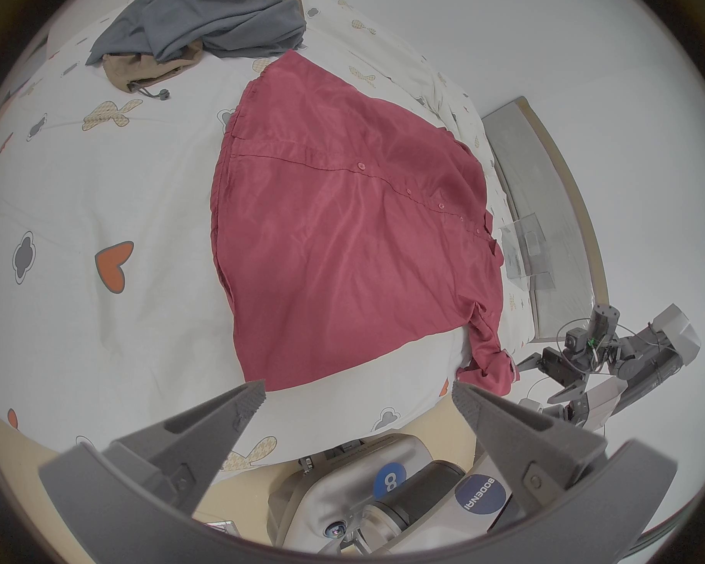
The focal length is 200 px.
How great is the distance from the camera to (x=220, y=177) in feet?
0.52

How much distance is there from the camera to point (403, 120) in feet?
0.92

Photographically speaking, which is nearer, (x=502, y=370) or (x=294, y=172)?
(x=294, y=172)

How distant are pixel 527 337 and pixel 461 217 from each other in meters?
0.73

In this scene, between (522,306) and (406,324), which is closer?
(406,324)

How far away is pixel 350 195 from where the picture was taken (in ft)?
0.76

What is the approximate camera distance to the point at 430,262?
30.1cm

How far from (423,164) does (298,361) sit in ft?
1.19

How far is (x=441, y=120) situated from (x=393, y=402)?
0.86 meters

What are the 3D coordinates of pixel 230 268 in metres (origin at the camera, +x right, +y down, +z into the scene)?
(-0.101, -0.012, 0.151)

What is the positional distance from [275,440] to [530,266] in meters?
0.81

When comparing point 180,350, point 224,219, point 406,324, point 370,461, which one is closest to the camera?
point 180,350

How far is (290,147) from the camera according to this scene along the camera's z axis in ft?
0.66

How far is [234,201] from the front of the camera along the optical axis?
0.16m

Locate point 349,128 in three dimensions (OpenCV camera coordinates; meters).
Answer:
(-0.006, -0.232, 0.257)

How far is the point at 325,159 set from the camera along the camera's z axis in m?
0.22

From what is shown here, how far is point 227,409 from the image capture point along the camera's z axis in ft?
0.20

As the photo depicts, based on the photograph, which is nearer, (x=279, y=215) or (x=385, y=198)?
(x=279, y=215)

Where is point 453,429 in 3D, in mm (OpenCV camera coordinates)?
(540, 788, 836)

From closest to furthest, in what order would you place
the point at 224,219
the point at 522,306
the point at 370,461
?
the point at 224,219
the point at 370,461
the point at 522,306

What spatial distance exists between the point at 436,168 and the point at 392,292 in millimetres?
259

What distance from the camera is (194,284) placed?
137 mm

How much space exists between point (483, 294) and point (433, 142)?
1.028 ft
